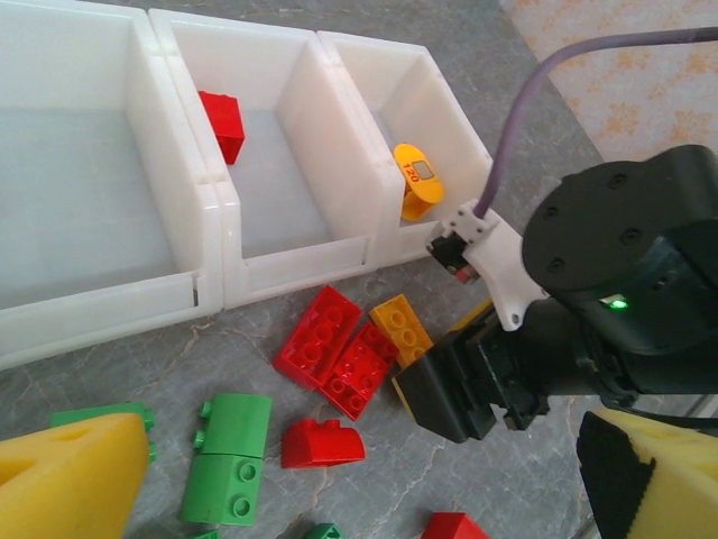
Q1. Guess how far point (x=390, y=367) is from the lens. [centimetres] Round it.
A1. 33 centimetres

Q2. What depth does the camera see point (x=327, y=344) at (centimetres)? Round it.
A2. 30 centimetres

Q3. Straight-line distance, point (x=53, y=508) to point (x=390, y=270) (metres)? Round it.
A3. 0.31 metres

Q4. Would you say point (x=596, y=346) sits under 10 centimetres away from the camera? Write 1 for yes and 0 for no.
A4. 0

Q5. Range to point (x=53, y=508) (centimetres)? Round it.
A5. 7 centimetres

